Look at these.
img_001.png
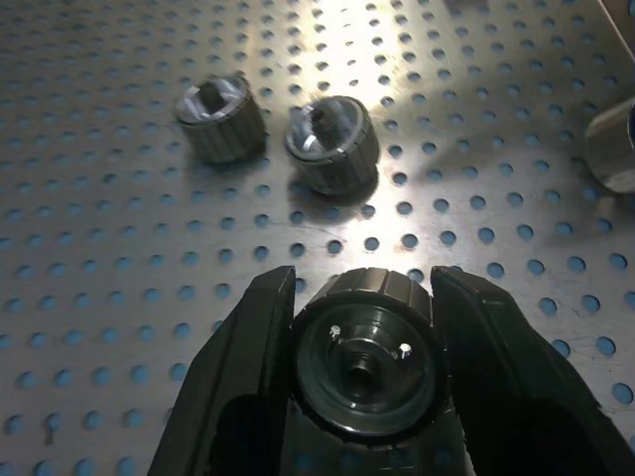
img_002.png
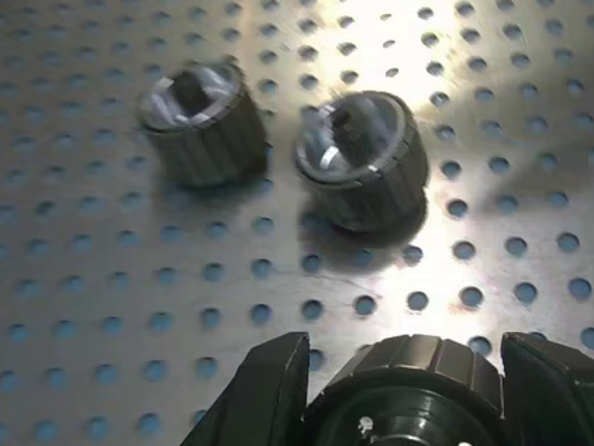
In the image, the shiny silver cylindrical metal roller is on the left.
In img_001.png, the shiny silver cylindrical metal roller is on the left.
